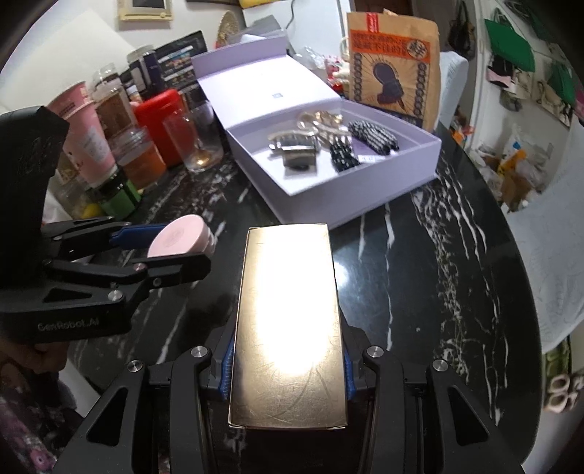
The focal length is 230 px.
[request] Pixel x=312, y=402 or pixel x=460, y=367: which one is nearer the camera? Reply in plain English.
[reply] Closer: pixel x=312, y=402
[request] How far away from the viewer does the gold box at x=289, y=328 sit, in mm? Reply in plain English.
[reply] Maybe 88 mm.
[request] What's the camera depth reading for pixel x=135, y=115, in mm? Reply in plain English.
[reply] Roughly 294 mm from the viewpoint.
[request] How far away does pixel x=251, y=241 sit from the point where this was shot, in mm? Reply in plain English.
[reply] 118 mm.
[request] Find the distance between pixel x=251, y=241 and the gold box at x=289, y=328. In mm, please. Reply in plain English.
[reply] That's roughly 51 mm.
[request] Does the camera see pixel x=313, y=288 from a shorter distance than pixel x=222, y=132? True or false?
[reply] true
[request] At what distance from the camera does pixel x=236, y=94 appear, in mm? Reply in plain English.
[reply] I'd say 336 mm.
